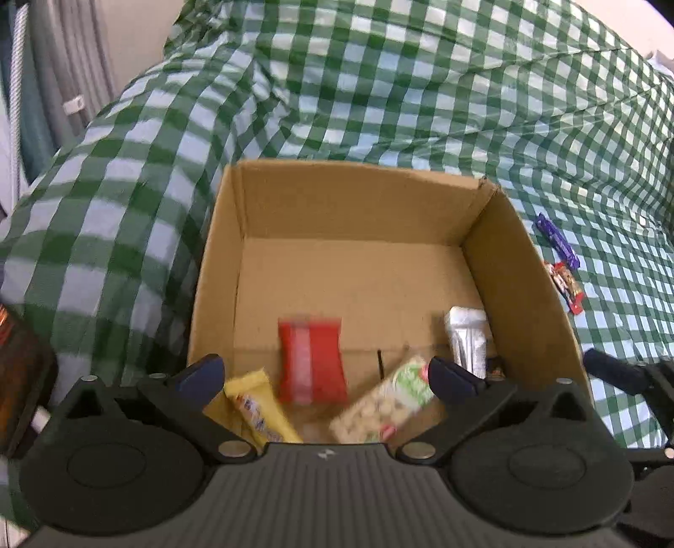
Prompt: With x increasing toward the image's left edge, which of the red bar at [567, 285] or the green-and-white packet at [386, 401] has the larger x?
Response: The green-and-white packet.

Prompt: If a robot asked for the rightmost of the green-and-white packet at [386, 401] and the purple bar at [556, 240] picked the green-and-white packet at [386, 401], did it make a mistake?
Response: Yes.

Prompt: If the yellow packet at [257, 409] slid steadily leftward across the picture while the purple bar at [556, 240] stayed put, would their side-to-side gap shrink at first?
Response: No.

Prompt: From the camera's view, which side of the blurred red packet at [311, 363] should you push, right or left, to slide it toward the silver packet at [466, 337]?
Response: Left.

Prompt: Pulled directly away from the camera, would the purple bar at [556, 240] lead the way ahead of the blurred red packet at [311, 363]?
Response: Yes.

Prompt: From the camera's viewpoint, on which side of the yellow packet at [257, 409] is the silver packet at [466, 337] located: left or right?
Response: Right.

